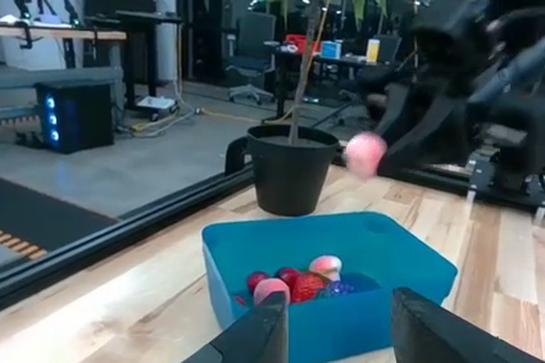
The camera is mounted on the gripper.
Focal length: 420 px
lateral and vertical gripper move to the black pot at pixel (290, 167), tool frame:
0.9 in to the left, then 1.7 in down
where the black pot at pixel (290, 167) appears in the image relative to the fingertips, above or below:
above
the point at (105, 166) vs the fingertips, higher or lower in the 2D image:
higher
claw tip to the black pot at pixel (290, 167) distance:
16.6 in
